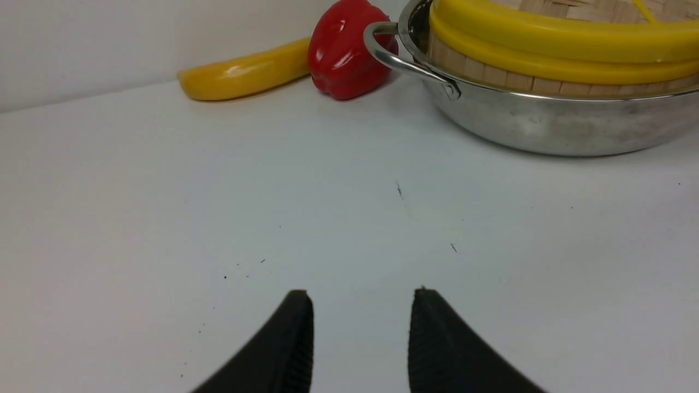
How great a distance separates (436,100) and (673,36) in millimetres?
158

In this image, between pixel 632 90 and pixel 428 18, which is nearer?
pixel 632 90

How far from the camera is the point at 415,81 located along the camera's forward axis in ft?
1.565

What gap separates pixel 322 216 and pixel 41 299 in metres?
0.176

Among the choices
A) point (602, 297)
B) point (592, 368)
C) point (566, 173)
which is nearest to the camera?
point (592, 368)

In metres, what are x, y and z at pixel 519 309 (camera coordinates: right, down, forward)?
(0.091, 0.058, 0.268)

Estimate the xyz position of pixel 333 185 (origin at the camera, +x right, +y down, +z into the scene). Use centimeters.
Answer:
(-1.3, -1.2, 36.1)

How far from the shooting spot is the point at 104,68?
0.486 meters

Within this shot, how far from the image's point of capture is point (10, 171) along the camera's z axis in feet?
1.315

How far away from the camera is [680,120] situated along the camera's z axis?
33.5 cm

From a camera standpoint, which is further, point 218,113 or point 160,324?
point 218,113

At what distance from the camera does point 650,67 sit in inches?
11.95

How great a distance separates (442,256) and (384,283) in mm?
41

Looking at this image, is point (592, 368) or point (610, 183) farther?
point (610, 183)

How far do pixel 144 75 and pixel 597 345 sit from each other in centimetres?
46.3

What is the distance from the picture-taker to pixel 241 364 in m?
0.081

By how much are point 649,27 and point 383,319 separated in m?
0.233

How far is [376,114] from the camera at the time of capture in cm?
43.5

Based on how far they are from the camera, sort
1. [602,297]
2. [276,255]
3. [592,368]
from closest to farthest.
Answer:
[592,368], [602,297], [276,255]

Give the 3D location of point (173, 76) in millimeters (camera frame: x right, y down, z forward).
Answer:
(-183, -131, 510)

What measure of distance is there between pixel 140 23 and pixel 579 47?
386 mm

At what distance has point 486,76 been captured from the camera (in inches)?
13.64

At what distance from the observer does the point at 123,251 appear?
0.322 meters
